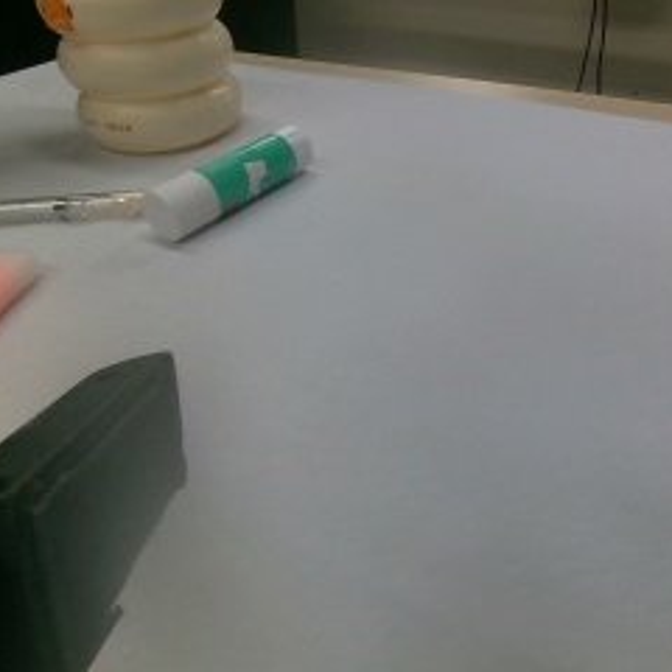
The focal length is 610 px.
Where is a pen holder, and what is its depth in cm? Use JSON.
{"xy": [144, 49], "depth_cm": 33.3}
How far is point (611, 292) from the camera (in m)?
0.238
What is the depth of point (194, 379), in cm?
20.9
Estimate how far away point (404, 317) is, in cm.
23.2
